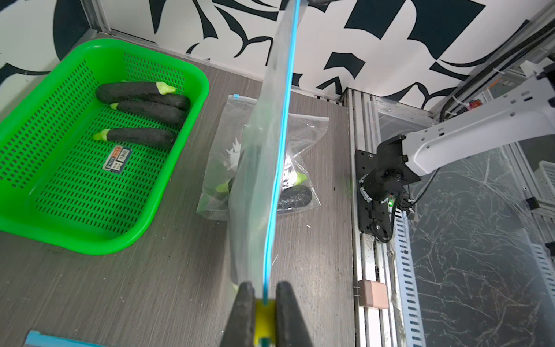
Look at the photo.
> Give the depth of the surface at (4, 157) relative to the camera.
0.337 m or so.
> From the camera's point of view, is the surface at (299, 325) or the surface at (500, 15) farther away?
The surface at (500, 15) is the more distant one.
> From where this photo was taken, how far away is the surface at (82, 279)?
It's 0.370 m away.
> Camera distance of the surface at (58, 128)?
0.417 m, roughly.
> 0.17 m: is the surface at (141, 327) farther than that from the camera? Reply YES or NO.
YES
